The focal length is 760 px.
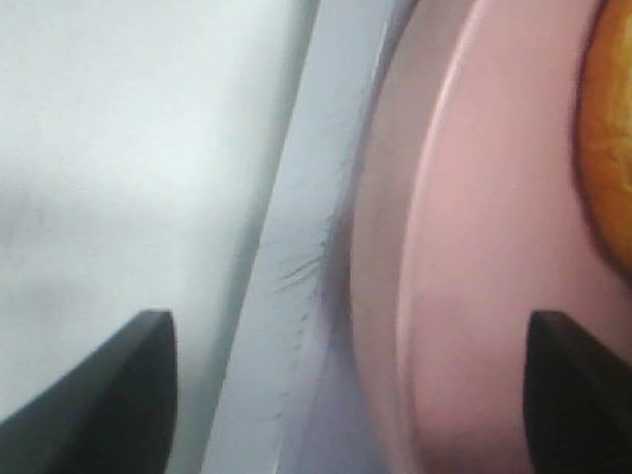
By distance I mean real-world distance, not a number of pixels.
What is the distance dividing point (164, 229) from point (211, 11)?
0.189 feet

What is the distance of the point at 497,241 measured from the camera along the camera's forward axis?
19.6 centimetres

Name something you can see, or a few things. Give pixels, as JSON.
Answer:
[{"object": "pink plate", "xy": [476, 212]}, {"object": "sill", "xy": [323, 212]}]

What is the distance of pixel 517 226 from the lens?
0.199 meters

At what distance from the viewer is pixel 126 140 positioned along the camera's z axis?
18.8cm

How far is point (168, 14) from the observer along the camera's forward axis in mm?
186

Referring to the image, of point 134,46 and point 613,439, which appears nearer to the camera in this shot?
point 613,439

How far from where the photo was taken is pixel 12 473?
3.00 inches

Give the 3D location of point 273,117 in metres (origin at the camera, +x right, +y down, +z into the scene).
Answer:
(-0.012, -0.033, 0.209)

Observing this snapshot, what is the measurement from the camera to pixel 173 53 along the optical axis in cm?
18.9

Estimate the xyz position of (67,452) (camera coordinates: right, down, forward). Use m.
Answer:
(-0.025, 0.021, 0.080)

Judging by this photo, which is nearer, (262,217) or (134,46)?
(134,46)

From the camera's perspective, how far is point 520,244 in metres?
0.201

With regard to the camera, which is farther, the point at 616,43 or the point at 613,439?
the point at 616,43

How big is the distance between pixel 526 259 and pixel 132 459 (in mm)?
132

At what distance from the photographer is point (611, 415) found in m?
0.091

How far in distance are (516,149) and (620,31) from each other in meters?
0.042
